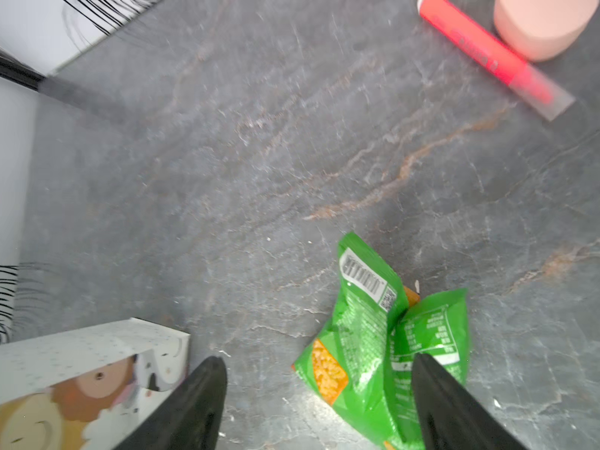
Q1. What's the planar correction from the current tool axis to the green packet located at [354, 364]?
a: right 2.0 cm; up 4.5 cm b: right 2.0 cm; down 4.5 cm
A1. b

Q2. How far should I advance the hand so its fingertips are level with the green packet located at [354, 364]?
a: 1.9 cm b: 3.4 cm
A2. b

